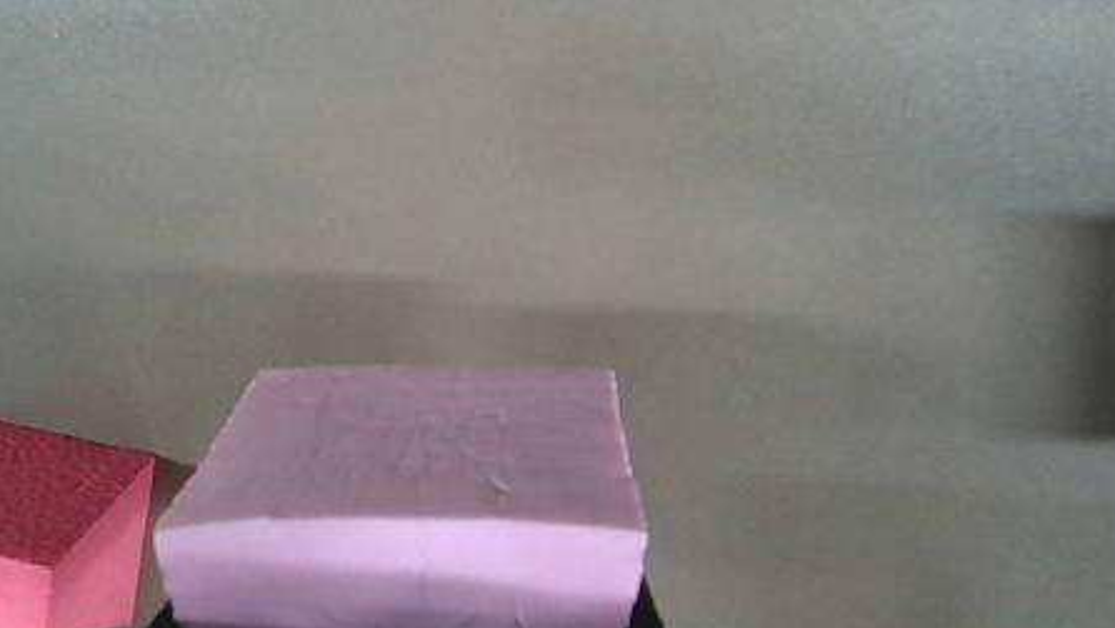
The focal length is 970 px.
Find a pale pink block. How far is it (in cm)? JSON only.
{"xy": [361, 494], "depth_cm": 12.7}
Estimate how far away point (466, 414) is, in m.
0.152
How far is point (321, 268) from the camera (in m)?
0.250
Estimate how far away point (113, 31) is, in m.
0.240
